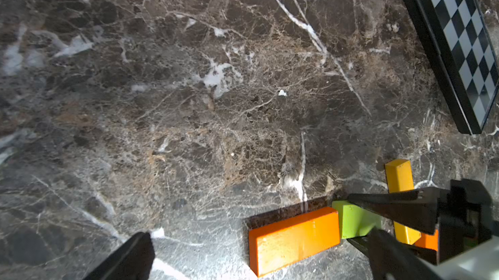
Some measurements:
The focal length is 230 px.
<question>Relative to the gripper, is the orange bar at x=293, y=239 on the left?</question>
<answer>Nope</answer>
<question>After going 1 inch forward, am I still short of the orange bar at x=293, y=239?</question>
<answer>Yep</answer>
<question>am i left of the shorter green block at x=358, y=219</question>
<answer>Yep</answer>
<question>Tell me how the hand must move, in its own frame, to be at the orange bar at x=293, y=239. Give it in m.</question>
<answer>0.030 metres right / 0.086 metres down / 0.062 metres forward</answer>
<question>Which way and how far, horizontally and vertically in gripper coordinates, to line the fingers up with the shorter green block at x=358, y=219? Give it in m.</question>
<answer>0.101 metres right / 0.104 metres down</answer>
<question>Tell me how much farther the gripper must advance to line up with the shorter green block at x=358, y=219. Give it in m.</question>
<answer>0.094 metres</answer>
